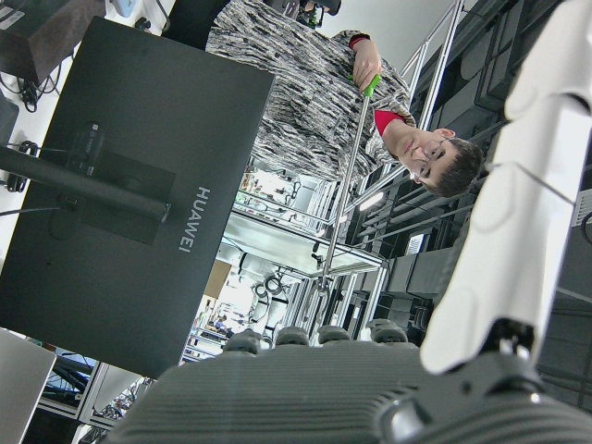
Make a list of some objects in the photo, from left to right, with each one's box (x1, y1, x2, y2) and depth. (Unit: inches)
- black Huawei monitor: [0, 18, 273, 377]; 27.0 in
- black box: [0, 0, 105, 84]; 24.4 in
- black box: [0, 91, 18, 144]; 26.8 in
- black cable: [19, 80, 40, 114]; 29.5 in

